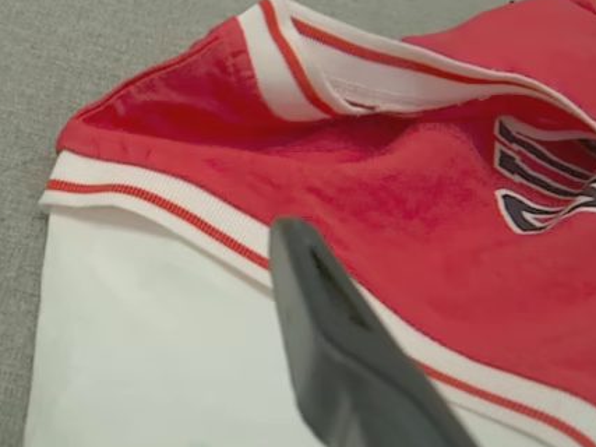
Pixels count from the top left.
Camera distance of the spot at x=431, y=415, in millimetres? About 78 mm
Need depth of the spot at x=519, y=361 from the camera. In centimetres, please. About 19 cm
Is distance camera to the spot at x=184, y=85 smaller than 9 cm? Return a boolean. False
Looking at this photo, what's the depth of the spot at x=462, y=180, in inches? About 9 in
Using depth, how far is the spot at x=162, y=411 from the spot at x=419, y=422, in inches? About 4 in
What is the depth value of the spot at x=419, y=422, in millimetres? About 77 mm
